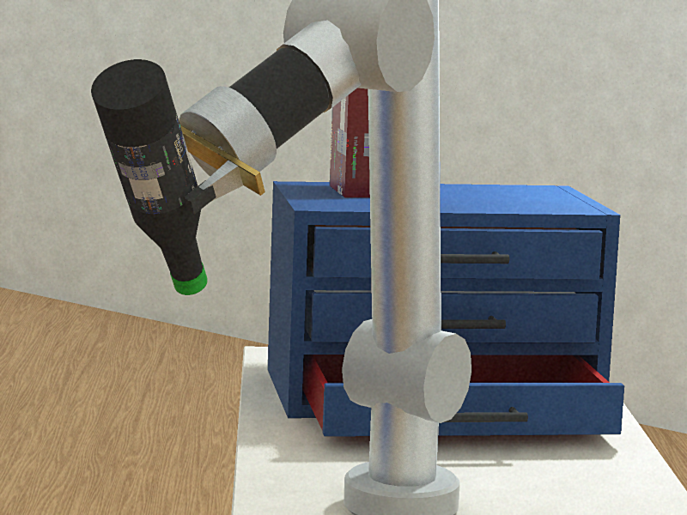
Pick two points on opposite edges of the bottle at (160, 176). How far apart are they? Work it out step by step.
Physical size ~ 5.9 cm
Opposite edges: (123, 189), (192, 166)
Size in pixels = sqrt((192 - 123)**2 + (189 - 166)**2) = 73 px
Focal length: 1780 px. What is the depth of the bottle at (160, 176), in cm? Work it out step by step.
Depth = focal length * physical size / size in pixels = 1780 * 5.9 / 73 = 143.9 cm
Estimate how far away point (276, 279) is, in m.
2.317
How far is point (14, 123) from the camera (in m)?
6.028
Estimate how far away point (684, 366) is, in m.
4.670
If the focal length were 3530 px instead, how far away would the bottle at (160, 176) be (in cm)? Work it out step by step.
Depth = focal length * physical size / size in pixels = 3530 * 5.9 / 73 = 285.3 cm
